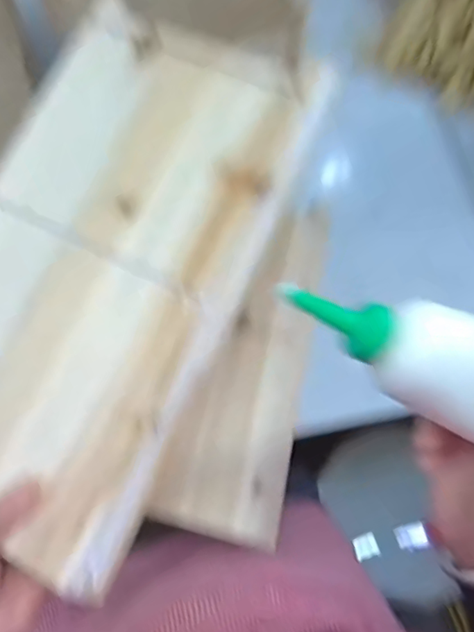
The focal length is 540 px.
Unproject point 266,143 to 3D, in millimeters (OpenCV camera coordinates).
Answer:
(17, -106, 373)

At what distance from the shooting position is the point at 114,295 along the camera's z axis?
356 mm

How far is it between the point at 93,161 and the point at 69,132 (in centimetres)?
3.0

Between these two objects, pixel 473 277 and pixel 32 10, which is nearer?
pixel 32 10

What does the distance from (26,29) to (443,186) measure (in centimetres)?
45.4

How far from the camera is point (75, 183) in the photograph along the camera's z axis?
1.269 feet

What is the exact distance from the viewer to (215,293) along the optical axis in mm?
353

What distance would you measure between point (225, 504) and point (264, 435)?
0.072 meters

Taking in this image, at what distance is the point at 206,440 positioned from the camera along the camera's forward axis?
1.571 ft

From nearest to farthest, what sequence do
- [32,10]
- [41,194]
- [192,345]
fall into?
[192,345]
[41,194]
[32,10]

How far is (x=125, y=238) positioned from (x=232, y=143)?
9.1cm

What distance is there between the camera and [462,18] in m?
0.721

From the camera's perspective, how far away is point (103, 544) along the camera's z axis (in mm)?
317

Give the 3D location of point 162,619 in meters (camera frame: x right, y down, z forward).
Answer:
(-0.073, 0.296, 0.485)

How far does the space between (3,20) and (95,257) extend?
11.15 inches

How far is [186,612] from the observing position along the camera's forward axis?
19.32 inches

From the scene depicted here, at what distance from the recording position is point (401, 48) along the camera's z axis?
75.5 cm

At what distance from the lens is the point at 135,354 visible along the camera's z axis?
0.344m

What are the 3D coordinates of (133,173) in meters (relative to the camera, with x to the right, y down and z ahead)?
(-0.071, -0.093, 0.383)

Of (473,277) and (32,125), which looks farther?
(473,277)

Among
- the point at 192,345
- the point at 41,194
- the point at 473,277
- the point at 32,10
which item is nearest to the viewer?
the point at 192,345

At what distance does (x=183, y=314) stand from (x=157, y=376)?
0.042m

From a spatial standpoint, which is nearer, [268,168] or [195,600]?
[268,168]
